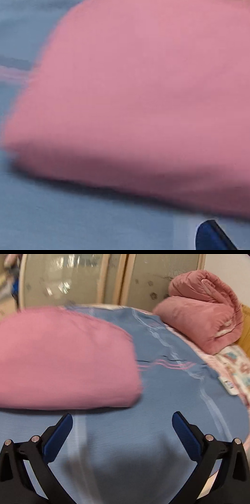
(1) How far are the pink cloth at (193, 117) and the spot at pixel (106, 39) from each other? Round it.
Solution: 11 cm
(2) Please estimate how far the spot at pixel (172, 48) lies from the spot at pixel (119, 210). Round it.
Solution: 16 cm
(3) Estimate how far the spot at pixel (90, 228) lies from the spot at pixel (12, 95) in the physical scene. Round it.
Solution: 15 cm
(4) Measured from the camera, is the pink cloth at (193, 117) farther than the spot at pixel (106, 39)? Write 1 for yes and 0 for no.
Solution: 0
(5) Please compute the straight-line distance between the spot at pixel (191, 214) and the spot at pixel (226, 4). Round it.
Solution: 29 cm
